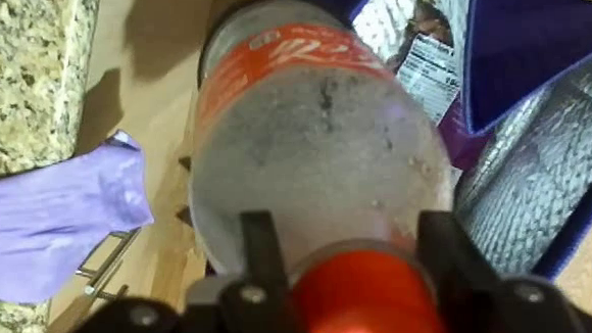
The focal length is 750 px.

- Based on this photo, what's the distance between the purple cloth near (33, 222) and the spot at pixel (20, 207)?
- 1.6 cm
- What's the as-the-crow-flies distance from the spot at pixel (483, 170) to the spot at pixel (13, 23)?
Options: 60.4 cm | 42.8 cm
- 42.8 cm
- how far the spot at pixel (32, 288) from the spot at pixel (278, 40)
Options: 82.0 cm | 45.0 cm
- 45.0 cm
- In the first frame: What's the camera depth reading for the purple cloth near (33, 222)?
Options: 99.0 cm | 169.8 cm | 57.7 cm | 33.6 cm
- 57.7 cm
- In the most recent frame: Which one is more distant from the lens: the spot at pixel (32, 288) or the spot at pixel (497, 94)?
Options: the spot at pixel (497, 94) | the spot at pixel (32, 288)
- the spot at pixel (32, 288)
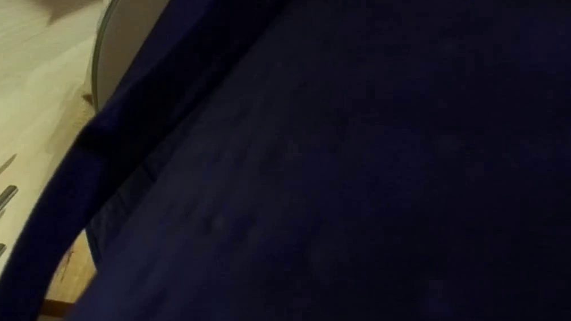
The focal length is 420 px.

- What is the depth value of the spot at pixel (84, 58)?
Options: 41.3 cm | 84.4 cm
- 84.4 cm
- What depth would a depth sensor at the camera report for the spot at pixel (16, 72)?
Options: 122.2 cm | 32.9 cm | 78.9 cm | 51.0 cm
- 51.0 cm
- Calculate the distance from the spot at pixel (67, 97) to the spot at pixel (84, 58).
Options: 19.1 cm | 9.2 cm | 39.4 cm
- 9.2 cm
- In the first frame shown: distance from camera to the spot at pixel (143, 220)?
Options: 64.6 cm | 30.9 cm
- 64.6 cm
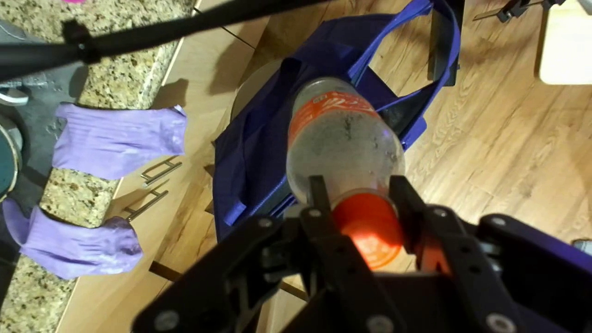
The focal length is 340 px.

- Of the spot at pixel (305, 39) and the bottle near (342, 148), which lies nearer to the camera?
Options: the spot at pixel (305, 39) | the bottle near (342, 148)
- the bottle near (342, 148)
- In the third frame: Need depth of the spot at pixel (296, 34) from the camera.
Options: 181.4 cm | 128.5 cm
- 128.5 cm
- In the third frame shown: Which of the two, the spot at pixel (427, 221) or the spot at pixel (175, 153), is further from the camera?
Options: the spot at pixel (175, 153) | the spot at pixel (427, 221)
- the spot at pixel (175, 153)
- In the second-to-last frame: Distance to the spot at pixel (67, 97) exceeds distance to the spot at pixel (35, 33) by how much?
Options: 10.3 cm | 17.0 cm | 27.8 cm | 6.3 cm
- 27.8 cm
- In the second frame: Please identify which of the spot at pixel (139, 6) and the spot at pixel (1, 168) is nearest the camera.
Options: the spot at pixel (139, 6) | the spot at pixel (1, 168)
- the spot at pixel (139, 6)
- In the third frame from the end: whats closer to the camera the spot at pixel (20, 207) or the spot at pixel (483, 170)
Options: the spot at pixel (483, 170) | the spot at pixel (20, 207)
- the spot at pixel (20, 207)
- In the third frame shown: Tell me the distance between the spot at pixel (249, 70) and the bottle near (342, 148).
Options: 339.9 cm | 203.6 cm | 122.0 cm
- 122.0 cm
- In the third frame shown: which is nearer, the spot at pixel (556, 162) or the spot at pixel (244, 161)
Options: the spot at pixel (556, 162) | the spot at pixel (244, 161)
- the spot at pixel (244, 161)
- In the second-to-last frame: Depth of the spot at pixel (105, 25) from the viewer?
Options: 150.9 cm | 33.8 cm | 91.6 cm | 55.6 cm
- 33.8 cm
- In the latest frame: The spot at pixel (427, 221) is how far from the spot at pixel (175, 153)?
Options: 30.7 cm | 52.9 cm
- 52.9 cm
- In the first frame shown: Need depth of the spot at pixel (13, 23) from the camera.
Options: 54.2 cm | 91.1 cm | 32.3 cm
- 54.2 cm
